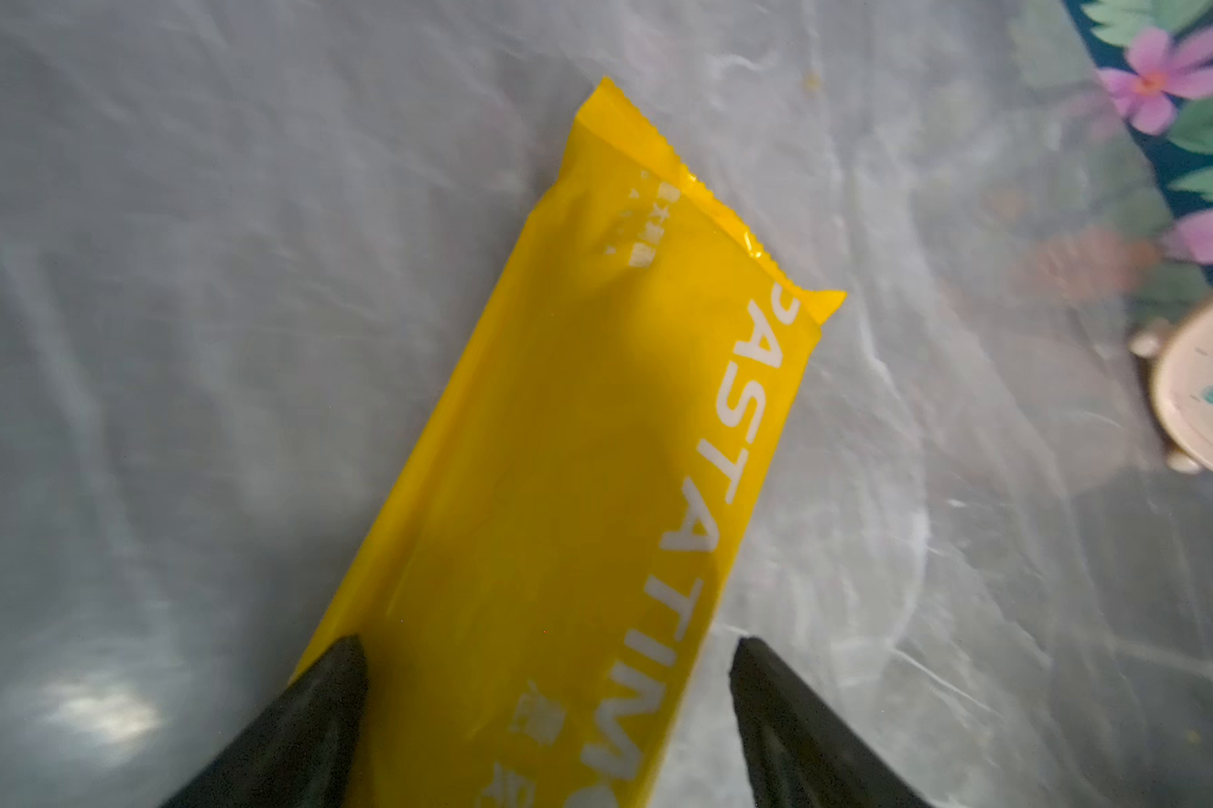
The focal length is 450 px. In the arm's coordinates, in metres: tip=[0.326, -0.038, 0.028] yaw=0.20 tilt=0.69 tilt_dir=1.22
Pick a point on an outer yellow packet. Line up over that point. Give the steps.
Outer yellow packet: at (574, 378)
Spot straight below the gripper: (551, 668)
Gap right in the picture ≈ 0.003 m
Gap up in the picture ≈ 0.055 m
Picture right, in the arm's axes = (cos(yaw), sin(yaw)) = (cos(0.20), sin(0.20)) = (0.980, 0.199)
Picture up, in the arm's axes = (-sin(yaw), cos(yaw)) = (-0.199, 0.980)
Move = gap right * picture right + gap up * picture up = 0.003 * (0.980, 0.199) + 0.055 * (-0.199, 0.980) = (-0.008, 0.054) m
Goal = tip + move = (0.326, -0.038) + (-0.008, 0.054) = (0.318, 0.016) m
Length of the move = sqrt((-0.008)^2 + 0.054^2) = 0.055 m
Lined up already (within 0.02 m)? 0.055 >= 0.02, so no
